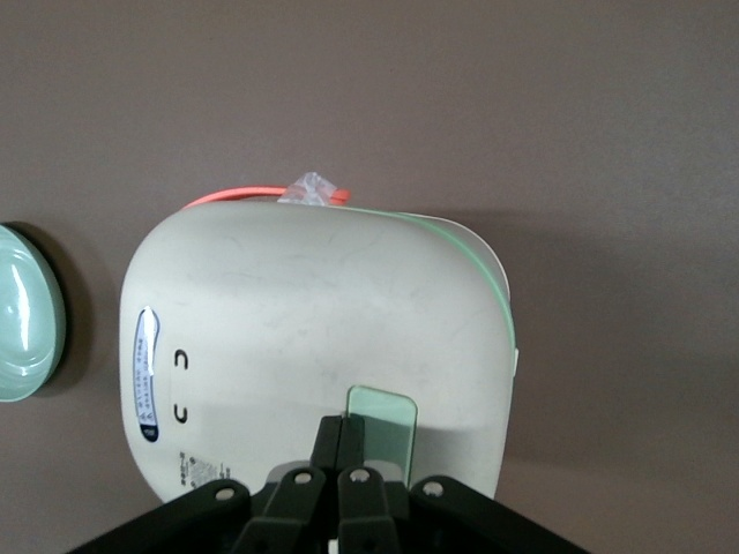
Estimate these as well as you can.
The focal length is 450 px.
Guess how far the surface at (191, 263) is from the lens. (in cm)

16.7 centimetres

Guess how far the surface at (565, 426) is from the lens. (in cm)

32.8 centimetres

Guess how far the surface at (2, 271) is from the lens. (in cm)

46.3 centimetres

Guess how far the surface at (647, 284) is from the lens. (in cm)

30.0 centimetres

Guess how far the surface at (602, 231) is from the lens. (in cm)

30.4 centimetres

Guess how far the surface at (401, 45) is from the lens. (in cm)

32.9 centimetres

